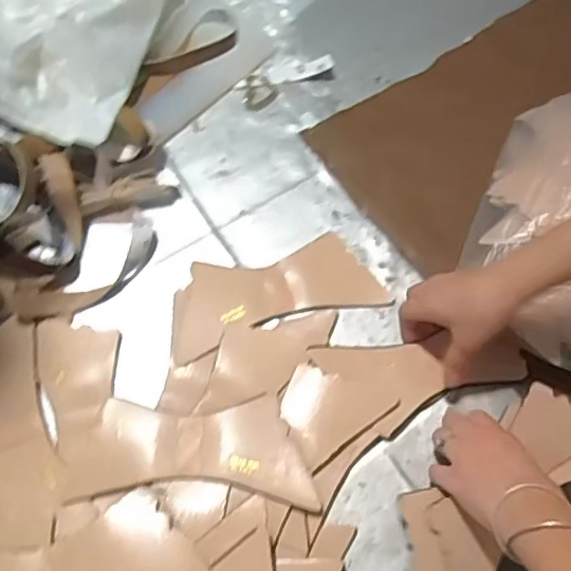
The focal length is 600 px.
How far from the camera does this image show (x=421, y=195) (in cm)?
72.2

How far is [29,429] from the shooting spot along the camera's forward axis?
566mm

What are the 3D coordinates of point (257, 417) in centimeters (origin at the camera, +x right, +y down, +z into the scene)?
(-2.7, 12.6, 57.3)

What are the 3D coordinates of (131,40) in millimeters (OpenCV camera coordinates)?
(-171, -273, 668)

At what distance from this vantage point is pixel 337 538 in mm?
544

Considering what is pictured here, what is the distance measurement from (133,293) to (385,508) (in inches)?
13.67

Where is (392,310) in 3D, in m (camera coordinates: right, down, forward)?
(0.113, 0.026, 0.630)

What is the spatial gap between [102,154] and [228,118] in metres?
0.159

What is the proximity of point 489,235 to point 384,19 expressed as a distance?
0.411m

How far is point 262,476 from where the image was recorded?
54.4 cm

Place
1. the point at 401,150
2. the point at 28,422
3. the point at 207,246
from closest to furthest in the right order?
the point at 28,422, the point at 207,246, the point at 401,150

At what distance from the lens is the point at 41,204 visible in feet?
2.023

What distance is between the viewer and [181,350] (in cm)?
59.9

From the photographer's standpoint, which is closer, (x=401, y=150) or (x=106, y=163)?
(x=106, y=163)

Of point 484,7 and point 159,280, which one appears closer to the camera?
point 159,280

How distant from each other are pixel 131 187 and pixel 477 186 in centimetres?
40.7

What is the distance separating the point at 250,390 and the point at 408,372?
0.523 ft

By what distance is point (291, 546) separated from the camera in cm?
53.4

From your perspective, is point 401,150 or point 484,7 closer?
point 401,150

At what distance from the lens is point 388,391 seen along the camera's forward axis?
586mm

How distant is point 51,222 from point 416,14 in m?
0.589

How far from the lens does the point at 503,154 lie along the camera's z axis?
67.7cm

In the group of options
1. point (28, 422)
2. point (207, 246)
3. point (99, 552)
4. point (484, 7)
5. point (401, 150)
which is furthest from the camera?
point (484, 7)
